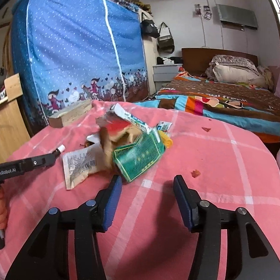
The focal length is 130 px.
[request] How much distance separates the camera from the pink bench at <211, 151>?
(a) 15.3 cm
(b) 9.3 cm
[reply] a
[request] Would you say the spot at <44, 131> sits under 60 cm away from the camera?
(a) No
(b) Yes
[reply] b
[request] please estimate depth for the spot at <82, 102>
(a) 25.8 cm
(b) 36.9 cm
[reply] b
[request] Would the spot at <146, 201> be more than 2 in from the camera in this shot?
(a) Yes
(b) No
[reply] a
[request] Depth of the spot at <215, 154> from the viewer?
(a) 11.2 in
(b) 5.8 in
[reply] b
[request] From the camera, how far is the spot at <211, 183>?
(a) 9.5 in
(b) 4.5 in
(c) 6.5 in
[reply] b
